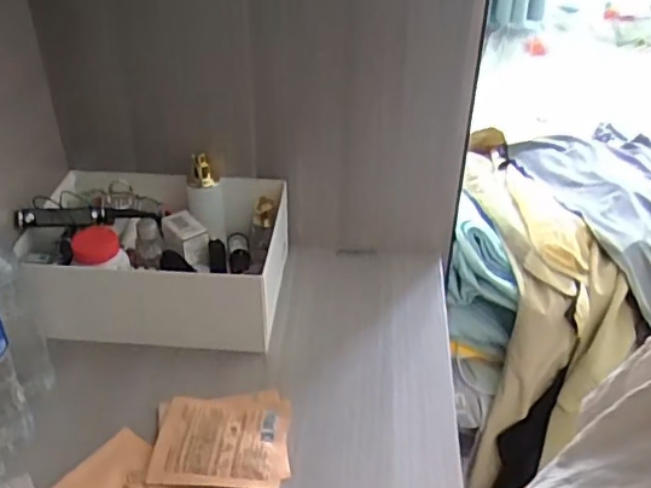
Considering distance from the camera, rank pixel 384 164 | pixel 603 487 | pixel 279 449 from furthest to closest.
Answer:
pixel 384 164 → pixel 279 449 → pixel 603 487

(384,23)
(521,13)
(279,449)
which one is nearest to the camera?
(279,449)

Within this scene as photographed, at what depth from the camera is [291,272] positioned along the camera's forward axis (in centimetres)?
91.9

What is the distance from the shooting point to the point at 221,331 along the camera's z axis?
77.4cm

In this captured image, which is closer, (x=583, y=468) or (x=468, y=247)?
(x=583, y=468)

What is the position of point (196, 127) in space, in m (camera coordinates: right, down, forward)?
(-0.212, -0.191, 1.116)

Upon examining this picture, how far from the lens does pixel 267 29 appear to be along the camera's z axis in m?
0.936

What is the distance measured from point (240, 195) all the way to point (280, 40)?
0.241 meters

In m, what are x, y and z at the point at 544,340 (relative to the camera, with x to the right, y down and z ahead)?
(0.321, 0.141, 1.026)

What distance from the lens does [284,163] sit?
0.959 metres

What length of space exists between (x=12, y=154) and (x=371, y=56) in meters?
0.472

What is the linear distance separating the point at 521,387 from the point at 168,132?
2.224 feet

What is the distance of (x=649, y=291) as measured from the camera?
1.064 metres

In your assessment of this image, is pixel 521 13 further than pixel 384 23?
Yes

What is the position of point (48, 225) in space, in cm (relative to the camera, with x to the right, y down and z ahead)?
(-32.1, -2.2, 78.5)

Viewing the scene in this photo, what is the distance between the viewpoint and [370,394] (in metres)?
0.771

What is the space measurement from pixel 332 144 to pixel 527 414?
20.06 inches

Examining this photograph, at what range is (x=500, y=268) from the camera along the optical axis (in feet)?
3.457

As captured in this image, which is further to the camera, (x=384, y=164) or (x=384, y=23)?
(x=384, y=164)

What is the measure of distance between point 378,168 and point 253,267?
9.12 inches

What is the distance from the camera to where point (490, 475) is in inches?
43.31

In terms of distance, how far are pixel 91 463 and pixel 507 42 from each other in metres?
1.881
